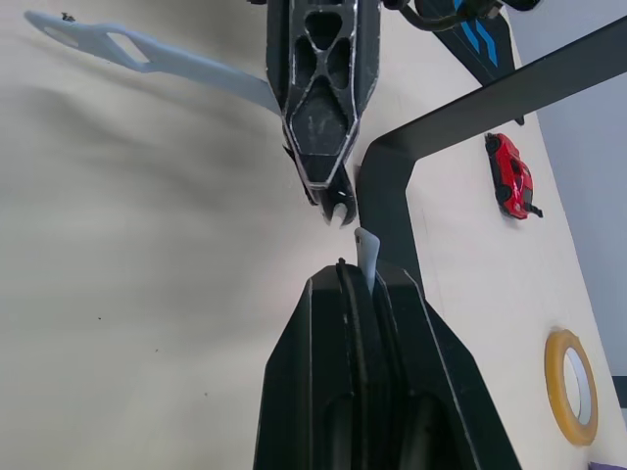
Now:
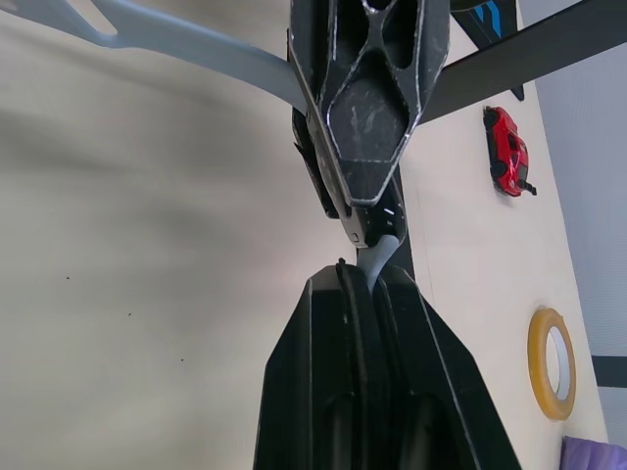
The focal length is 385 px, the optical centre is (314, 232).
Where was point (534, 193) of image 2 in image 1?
[540, 215]
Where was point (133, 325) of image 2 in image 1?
[166, 350]
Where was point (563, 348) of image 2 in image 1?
[582, 370]
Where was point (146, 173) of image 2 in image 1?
[176, 210]
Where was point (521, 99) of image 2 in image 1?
[521, 123]
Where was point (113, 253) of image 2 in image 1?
[147, 283]
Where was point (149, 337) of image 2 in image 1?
[180, 361]
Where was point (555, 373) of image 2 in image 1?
[576, 396]
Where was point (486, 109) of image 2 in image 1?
[487, 136]
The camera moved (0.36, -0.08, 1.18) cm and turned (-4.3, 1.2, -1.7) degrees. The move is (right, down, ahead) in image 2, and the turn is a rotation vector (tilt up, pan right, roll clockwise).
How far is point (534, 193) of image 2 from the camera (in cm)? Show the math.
Match in image 1: (540, 215)
Lens distortion: small
With the camera's turn undone = (540, 215) rotated by (4.3, -1.2, 1.7) degrees = (531, 193)
Shift in x = 531 - 534 = -3 px, too small to triangulate
Estimated depth ≈ 41.8 cm
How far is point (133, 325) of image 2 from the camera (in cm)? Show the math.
Match in image 1: (166, 350)
Lens distortion: small
With the camera's turn undone = (166, 350) rotated by (4.3, -1.2, 1.7) degrees = (157, 315)
Shift in x = 157 - 133 = 24 px
Pixels from centre = 157 - 314 = -157 px
Depth = (focal length × move right - pixels from centre × move ahead) / shift = (385 × 0.36 - (-157) × 1.18) / 24 = (138.6 - (-185.26)) / 24 = 323.86 / 24 = 13.5 cm
